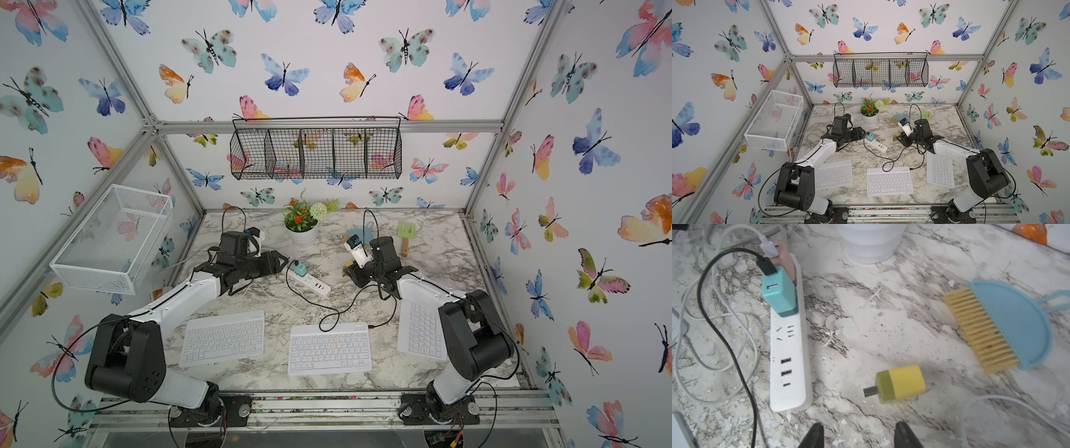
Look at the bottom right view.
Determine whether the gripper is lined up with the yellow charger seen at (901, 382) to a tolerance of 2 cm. no
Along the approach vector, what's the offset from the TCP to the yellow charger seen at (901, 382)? 0.071 m forward.
